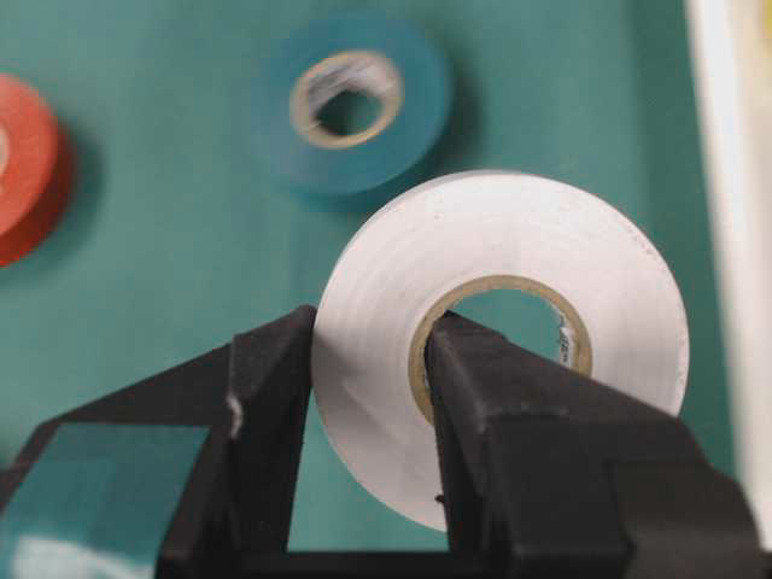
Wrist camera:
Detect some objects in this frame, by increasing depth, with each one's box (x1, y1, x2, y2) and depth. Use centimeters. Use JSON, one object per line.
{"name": "blue tape roll", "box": [255, 12, 451, 209], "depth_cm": 28.3}
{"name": "red tape roll", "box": [0, 75, 74, 267], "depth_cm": 28.5}

